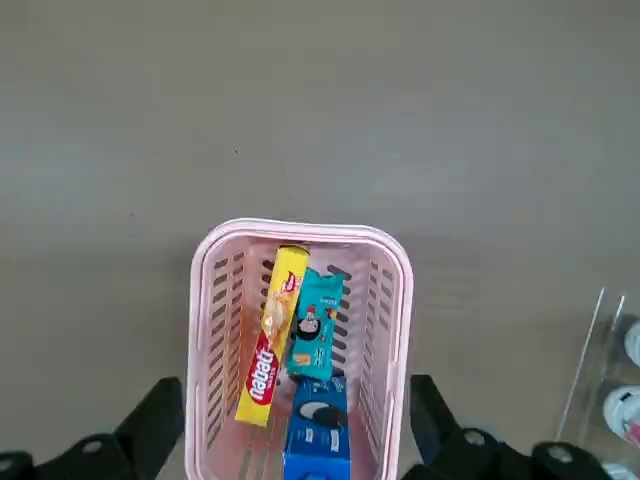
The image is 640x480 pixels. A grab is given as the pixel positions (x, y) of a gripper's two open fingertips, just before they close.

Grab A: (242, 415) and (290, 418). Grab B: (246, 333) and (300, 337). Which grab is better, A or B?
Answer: B

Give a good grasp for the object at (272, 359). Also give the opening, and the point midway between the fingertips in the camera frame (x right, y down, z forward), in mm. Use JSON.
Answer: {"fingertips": [[253, 324], [297, 335]], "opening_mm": 51, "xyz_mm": [-51, 99, 432]}

